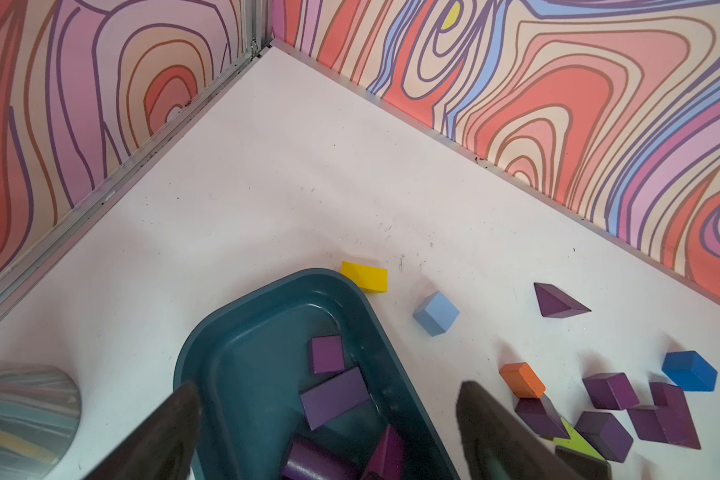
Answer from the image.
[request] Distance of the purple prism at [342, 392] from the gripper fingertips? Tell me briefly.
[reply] I estimate 21.3 centimeters.
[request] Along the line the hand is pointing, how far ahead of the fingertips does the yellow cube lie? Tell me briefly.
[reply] It's 21.5 centimeters.
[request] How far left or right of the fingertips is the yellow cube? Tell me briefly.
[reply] Should be 4.7 centimeters to the right.
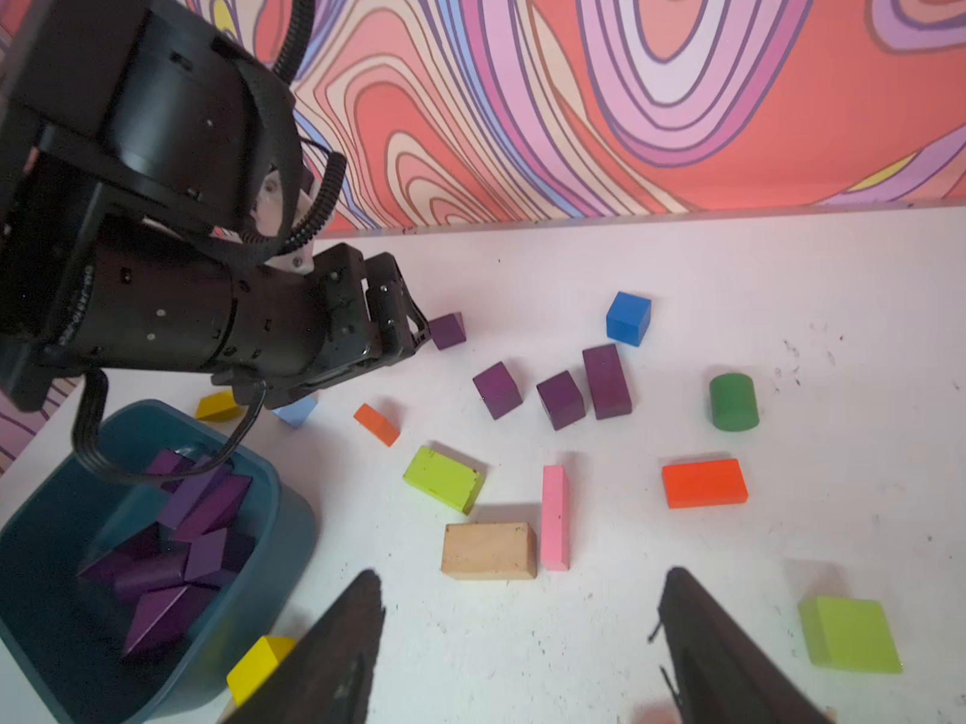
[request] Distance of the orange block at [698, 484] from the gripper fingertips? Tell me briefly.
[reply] I estimate 22.6 centimeters.
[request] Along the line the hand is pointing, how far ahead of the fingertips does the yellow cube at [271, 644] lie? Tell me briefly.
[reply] It's 10.1 centimeters.
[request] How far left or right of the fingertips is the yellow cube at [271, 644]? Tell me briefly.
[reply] Should be 16.8 centimeters to the left.
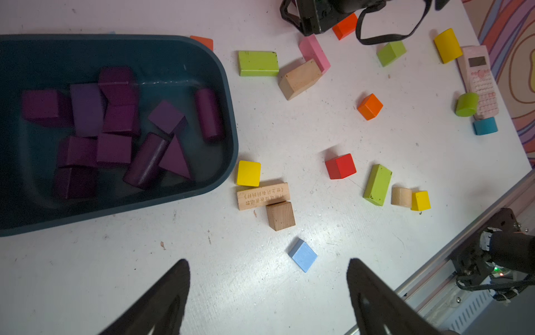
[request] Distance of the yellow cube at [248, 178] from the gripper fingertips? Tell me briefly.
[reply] I estimate 15.2 centimeters.
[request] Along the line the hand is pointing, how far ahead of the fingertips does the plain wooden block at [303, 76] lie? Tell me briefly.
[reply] It's 24.5 centimeters.
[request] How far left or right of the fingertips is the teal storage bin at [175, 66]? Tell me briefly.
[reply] Should be 11.7 centimeters to the left.
